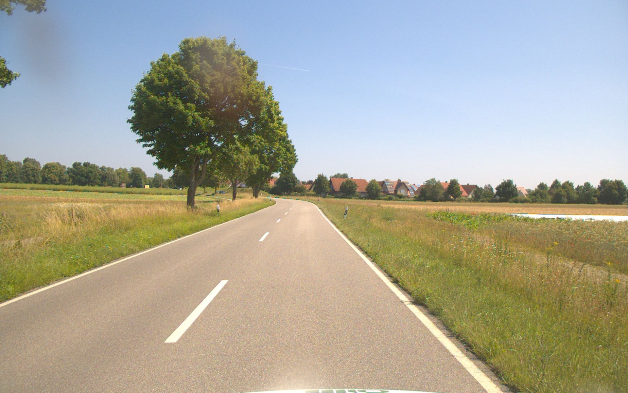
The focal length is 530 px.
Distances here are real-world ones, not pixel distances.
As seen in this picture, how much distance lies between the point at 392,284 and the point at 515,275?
2132mm

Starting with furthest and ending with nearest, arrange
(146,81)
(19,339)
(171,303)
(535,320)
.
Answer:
(146,81) > (171,303) > (535,320) > (19,339)

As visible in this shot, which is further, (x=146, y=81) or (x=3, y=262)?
(x=146, y=81)

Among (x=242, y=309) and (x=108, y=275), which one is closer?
(x=242, y=309)

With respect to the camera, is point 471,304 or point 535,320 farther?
point 471,304

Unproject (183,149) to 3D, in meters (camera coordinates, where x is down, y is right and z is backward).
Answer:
(-2.75, -8.97, -34.93)

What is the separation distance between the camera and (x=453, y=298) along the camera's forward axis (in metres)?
7.04

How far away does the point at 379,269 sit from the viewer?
11.2 m

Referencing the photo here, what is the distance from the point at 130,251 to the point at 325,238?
23.7 feet

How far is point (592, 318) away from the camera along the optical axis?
6.41m

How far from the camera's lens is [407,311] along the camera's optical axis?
708 cm

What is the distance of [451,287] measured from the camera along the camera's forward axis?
27.3ft

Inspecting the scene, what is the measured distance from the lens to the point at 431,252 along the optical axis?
14056 mm

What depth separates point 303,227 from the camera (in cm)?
2463

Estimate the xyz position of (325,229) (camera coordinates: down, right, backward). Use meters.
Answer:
(1.55, 0.28, -24.06)

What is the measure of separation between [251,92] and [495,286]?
2671cm

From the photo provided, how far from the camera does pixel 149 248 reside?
1499 cm

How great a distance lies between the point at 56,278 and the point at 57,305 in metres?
2.17

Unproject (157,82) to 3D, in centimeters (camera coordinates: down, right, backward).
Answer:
(-645, -990, -3237)

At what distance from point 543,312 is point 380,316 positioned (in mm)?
2202

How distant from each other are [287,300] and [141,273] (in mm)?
3937

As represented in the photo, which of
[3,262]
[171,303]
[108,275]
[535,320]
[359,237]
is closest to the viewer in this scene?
[535,320]

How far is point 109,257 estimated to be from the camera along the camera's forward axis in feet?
39.9
